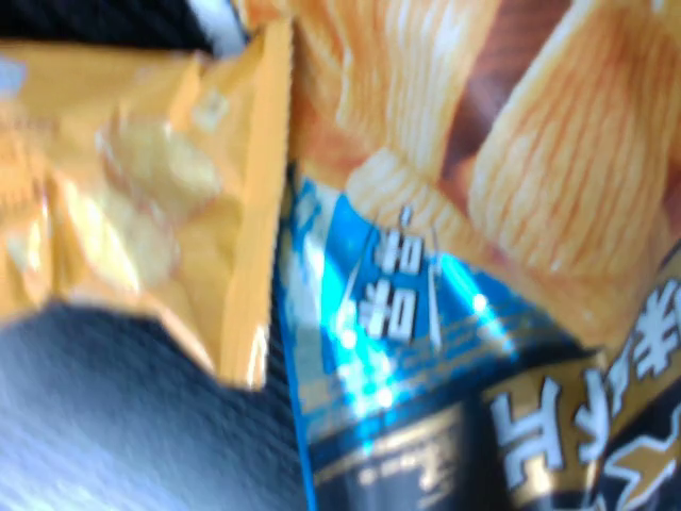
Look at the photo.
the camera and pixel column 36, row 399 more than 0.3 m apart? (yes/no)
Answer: no
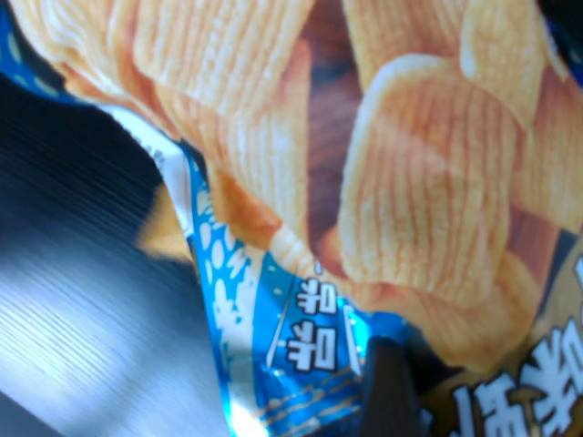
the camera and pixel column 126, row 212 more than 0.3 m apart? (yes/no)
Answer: yes
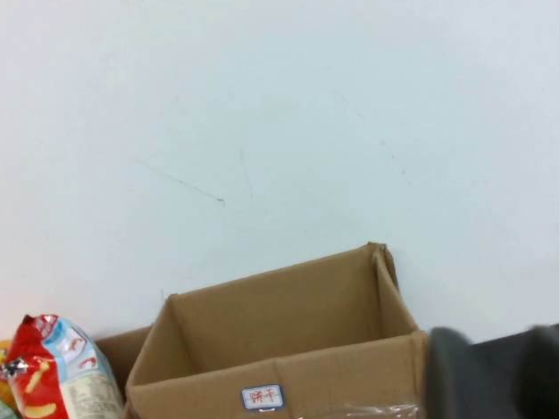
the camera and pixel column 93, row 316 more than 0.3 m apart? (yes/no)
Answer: yes
